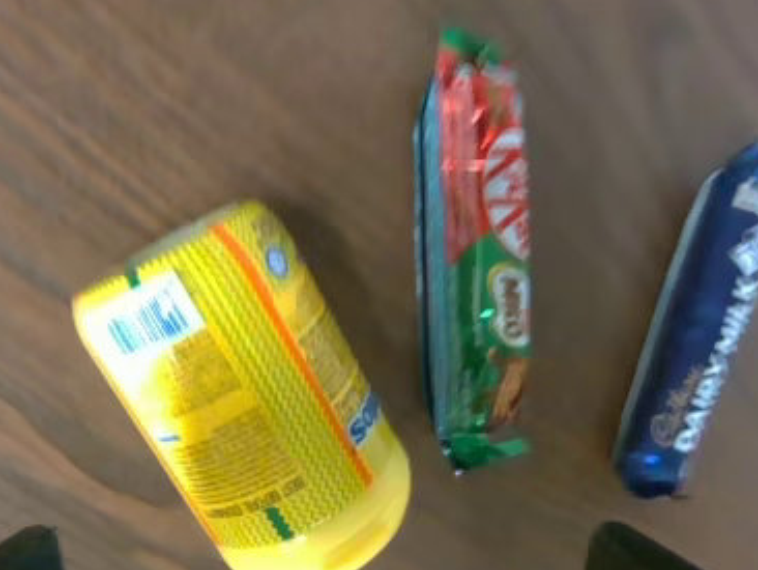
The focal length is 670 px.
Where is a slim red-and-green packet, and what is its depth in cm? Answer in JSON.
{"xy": [473, 191], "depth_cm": 21.3}
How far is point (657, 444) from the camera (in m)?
0.263
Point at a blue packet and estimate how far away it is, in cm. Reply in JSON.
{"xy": [717, 272], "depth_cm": 26.4}
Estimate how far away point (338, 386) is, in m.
0.164
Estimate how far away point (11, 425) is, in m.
0.184
